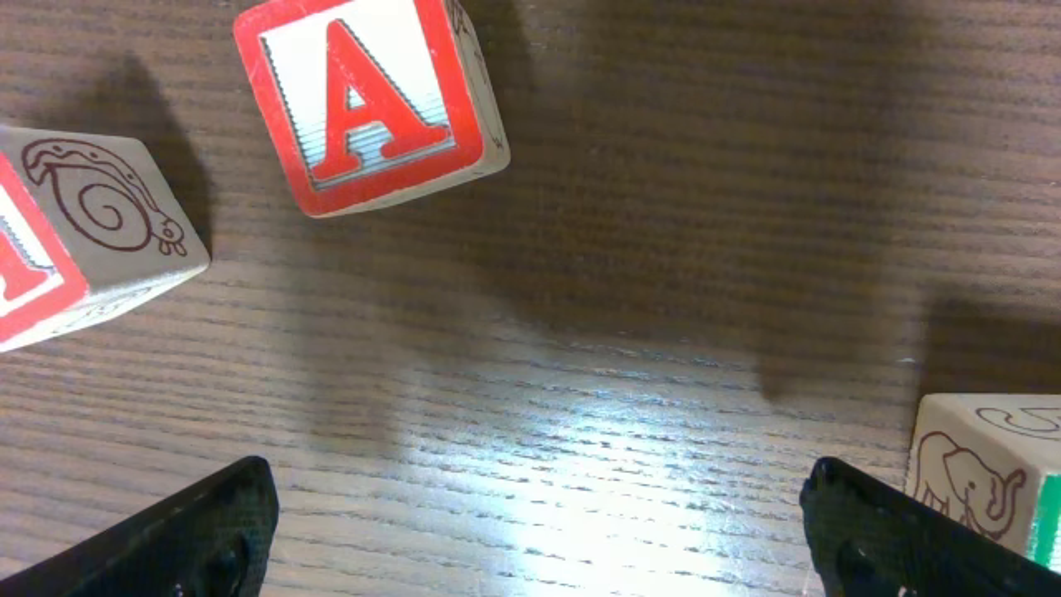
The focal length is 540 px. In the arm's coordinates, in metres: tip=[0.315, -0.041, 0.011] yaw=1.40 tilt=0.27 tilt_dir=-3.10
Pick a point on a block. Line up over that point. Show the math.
Block: at (367, 67)
Where the gripper would land: (535, 433)
Offset right in the picture: about -0.023 m
Offset up in the picture: about 0.068 m
Picture right, in the arm's axes = (cos(yaw), sin(yaw)) = (cos(1.40), sin(1.40)) = (0.170, 0.985)
Picture up, in the arm's axes = (-sin(yaw), cos(yaw)) = (-0.985, 0.170)
Move = offset right * picture right + offset up * picture up = -0.023 * (0.170, 0.985) + 0.068 * (-0.985, 0.170) = (-0.071, -0.011) m
Goal = tip + move = (0.315, -0.041) + (-0.071, -0.011) = (0.244, -0.052) m
Length of the move = sqrt((-0.071)^2 + (-0.011)^2) = 0.072 m
Lined up to begin with (within 0.02 m)? 0.072 >= 0.02, so no
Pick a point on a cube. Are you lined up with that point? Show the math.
Cube: at (985, 450)
Where the gripper would land: (535, 433)
Offset right in the picture: about 0.079 m
Offset up in the picture: about 0.009 m, ignoring height (the point only appears below the landing spot because of the viewpoint)
Picture right, in the arm's axes = (cos(yaw), sin(yaw)) = (cos(1.40), sin(1.40)) = (0.170, 0.985)
Picture up, in the arm's axes = (-sin(yaw), cos(yaw)) = (-0.985, 0.170)
Move = offset right * picture right + offset up * picture up = 0.079 * (0.170, 0.985) + 0.009 * (-0.985, 0.170) = (0.005, 0.079) m
Goal = tip + move = (0.315, -0.041) + (0.005, 0.079) = (0.320, 0.038) m
Length of the move = sqrt(0.005^2 + 0.079^2) = 0.079 m
Lined up (within 0.02 m)? 0.079 >= 0.02, so no
